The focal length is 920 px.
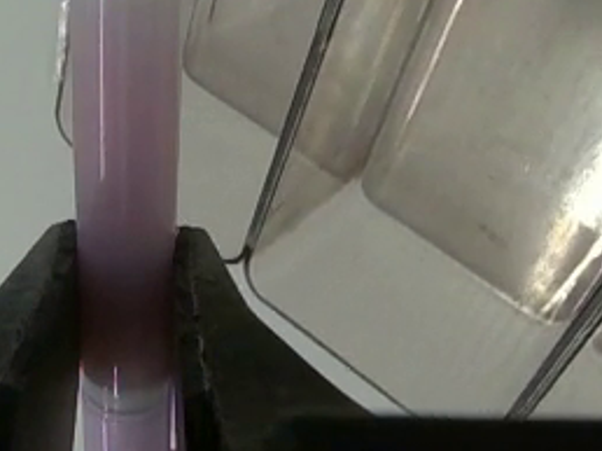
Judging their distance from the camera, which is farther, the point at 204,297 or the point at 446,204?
the point at 446,204

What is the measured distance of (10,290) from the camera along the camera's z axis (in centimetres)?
11.0

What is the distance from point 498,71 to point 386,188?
0.183ft

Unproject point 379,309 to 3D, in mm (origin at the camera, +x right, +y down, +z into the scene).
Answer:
(21, 23, 267)

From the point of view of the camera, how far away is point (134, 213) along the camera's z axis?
12.8 cm

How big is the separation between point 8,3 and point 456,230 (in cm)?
20.2

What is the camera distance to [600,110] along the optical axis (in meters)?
0.243

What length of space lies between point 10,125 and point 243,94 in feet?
0.454

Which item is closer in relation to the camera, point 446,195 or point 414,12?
point 414,12

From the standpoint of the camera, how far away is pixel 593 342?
27.7cm

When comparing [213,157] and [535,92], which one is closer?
[535,92]

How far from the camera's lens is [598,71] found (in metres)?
0.239

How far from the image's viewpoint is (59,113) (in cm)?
36.4

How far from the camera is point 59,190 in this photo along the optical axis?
394mm

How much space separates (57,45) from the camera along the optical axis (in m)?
0.351

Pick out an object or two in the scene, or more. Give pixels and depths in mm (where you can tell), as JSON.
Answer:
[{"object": "clear three-compartment tray", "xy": [495, 3]}, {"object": "lilac marker", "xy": [122, 120], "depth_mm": 122}]

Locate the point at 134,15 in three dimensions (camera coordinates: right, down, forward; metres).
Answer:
(-0.022, -0.027, 0.116)

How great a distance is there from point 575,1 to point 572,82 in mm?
22
